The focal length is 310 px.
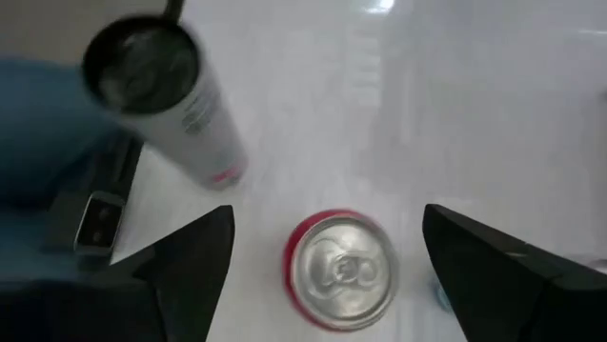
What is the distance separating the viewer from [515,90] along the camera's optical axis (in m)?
0.335

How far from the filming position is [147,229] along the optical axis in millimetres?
279

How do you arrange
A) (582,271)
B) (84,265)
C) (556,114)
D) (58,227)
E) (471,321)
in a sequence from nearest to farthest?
(582,271) < (471,321) < (58,227) < (84,265) < (556,114)

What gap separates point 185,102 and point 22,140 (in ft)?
1.049

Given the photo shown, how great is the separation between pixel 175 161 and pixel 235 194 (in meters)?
0.101

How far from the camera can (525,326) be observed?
67mm

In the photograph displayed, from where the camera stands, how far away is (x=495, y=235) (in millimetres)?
77

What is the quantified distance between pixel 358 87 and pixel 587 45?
0.278m

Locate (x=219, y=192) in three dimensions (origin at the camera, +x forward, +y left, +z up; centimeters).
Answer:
(29.1, 7.9, -2.0)

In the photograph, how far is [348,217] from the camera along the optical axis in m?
0.166

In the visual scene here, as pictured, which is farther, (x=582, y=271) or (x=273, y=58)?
(x=273, y=58)

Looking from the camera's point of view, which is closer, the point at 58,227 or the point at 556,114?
the point at 58,227

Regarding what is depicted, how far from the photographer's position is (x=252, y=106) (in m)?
0.317

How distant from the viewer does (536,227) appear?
0.967 feet

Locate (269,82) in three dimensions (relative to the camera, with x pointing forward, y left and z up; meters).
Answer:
(0.325, 0.036, 0.093)

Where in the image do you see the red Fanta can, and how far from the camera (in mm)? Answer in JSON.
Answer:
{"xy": [344, 269], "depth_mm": 156}

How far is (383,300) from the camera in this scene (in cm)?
15.6
